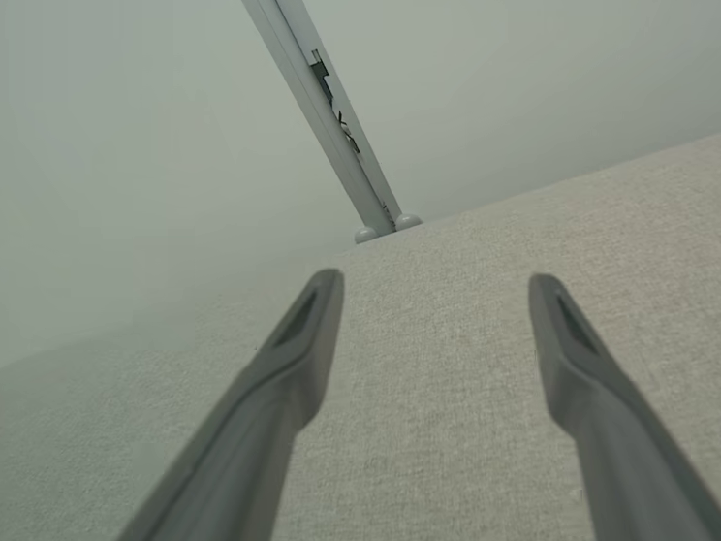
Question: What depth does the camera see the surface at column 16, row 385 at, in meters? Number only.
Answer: 0.567

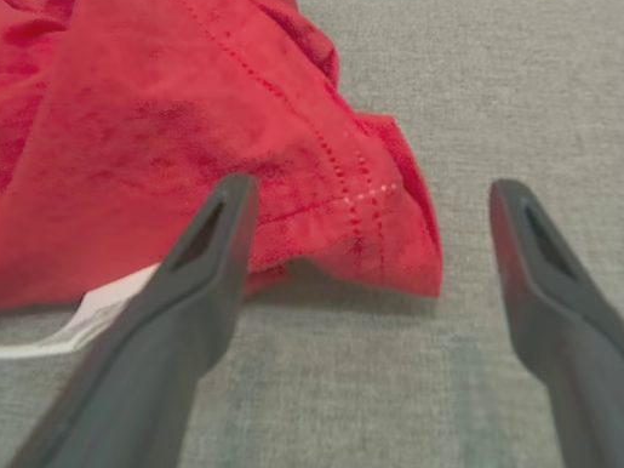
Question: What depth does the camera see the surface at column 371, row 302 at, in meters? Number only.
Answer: 0.149

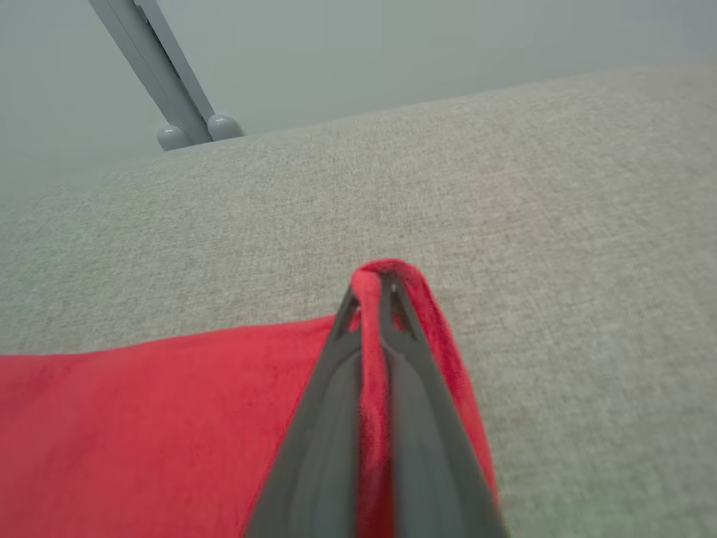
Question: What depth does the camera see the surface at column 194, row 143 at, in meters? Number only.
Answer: 0.510

